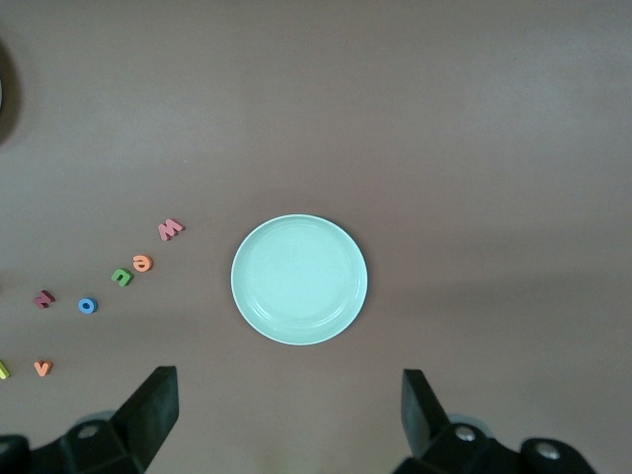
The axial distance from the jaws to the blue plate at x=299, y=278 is 40.9 cm.
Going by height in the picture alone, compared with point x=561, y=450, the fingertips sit higher.
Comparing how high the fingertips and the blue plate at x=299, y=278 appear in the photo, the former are lower.
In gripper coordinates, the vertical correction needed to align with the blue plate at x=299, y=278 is 4.8 cm down.
